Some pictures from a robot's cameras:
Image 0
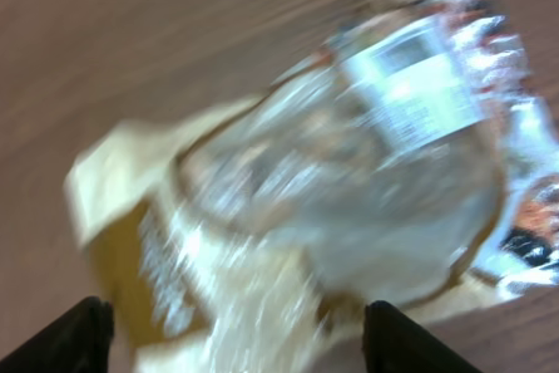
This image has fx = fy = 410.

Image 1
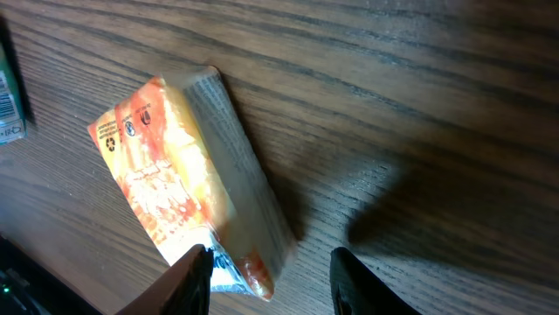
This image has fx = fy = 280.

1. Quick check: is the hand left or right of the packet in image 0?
left
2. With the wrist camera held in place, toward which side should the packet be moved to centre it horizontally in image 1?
right
